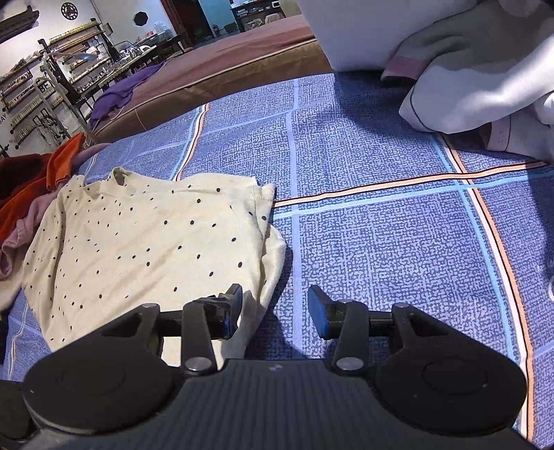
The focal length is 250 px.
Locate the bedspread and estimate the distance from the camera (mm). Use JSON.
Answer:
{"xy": [381, 249], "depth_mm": 188}

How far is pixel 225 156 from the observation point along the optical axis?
1.045 feet

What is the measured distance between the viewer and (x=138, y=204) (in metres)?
0.317

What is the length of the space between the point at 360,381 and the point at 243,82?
0.918m

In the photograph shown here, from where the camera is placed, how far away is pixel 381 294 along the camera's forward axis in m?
0.168

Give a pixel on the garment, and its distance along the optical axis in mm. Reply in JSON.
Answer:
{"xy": [145, 242], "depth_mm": 267}

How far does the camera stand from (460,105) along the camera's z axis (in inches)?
6.87

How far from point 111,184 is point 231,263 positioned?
30.3cm

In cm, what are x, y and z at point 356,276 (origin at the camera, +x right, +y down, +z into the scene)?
(6.0, 3.7, 18.2)

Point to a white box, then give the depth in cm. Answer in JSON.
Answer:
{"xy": [346, 31], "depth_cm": 23.3}

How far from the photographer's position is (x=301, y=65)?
760mm

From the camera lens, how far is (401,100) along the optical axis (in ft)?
0.885

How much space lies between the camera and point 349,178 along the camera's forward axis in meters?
0.237

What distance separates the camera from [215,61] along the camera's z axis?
0.775m

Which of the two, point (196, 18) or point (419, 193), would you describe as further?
point (196, 18)

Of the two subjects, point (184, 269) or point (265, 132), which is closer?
point (184, 269)

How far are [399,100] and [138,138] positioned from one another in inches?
18.78

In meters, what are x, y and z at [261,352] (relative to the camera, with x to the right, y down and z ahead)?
(-0.010, 0.090, 0.167)

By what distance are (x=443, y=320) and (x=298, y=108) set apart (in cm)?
29.9

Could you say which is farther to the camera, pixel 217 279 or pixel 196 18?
pixel 196 18
